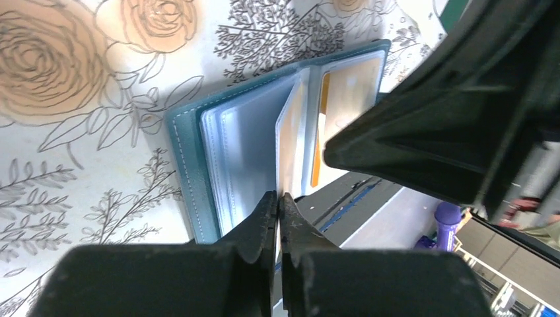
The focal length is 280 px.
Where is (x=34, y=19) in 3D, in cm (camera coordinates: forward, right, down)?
(8.0, -7.1, -4.1)

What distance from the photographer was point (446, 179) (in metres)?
0.14

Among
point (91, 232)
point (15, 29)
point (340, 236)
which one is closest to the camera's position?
point (15, 29)

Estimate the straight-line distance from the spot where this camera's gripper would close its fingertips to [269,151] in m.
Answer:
0.02

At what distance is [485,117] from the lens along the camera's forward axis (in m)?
0.12

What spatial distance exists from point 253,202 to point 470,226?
217.17 inches

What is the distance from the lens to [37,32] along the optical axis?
0.08 meters

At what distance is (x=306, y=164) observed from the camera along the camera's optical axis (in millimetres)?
177

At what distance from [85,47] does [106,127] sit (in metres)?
0.03

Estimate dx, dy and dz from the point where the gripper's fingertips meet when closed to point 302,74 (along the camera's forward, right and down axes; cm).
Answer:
(0.1, 1.3, -6.5)

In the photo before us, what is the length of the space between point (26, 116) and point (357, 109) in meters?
0.17

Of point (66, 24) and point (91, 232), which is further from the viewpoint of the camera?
point (91, 232)

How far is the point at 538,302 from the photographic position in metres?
3.54

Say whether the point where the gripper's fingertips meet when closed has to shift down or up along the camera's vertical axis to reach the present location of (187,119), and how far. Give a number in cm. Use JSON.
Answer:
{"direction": "up", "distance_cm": 3.6}

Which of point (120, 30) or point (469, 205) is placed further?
point (469, 205)

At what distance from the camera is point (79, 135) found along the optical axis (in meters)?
0.10

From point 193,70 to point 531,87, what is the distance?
0.12 m

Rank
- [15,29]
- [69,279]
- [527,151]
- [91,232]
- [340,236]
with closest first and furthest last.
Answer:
[69,279], [15,29], [527,151], [91,232], [340,236]

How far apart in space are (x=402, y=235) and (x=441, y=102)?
1.477 feet

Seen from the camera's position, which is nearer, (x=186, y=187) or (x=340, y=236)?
(x=186, y=187)

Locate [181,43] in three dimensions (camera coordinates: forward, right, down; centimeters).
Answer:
(11.0, -3.9, -4.6)

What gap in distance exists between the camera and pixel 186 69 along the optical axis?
0.12 m

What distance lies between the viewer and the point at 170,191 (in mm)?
139

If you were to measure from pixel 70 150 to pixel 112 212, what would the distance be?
0.04 meters

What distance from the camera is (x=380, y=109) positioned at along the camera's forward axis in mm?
137

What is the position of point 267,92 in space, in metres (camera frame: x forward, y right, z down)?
(0.133, -0.007, -0.032)

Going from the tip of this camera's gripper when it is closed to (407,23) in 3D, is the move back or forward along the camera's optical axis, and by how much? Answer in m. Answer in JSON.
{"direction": "forward", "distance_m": 0.055}
